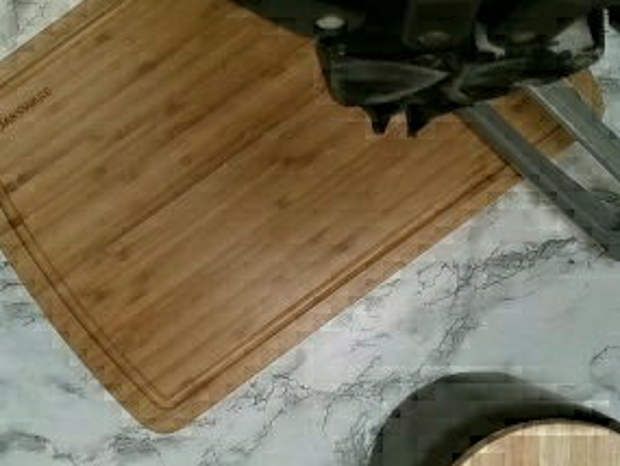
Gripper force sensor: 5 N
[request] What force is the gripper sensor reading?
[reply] The gripper force sensor reads 5 N.
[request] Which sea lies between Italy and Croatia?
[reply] The Adriatic Sea lies between Italy and Croatia.
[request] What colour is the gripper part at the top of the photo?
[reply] The gripper part is black.
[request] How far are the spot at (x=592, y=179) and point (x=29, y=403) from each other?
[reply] Roughly 446 millimetres in a straight line.
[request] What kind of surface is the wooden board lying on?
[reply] A marble-patterned surface
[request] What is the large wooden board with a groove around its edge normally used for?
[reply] Cutting food on
